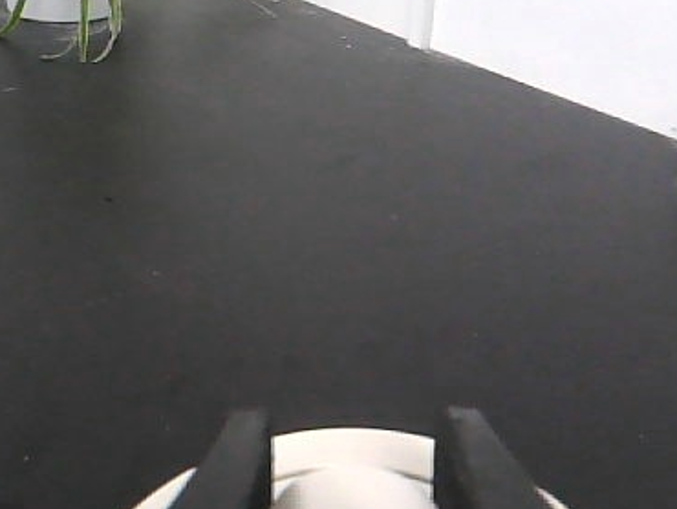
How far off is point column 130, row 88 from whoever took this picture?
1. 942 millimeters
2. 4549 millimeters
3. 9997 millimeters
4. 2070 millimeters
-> 1
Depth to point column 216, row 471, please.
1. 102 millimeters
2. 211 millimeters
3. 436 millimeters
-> 1
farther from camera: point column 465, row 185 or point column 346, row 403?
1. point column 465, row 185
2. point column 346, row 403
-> 1
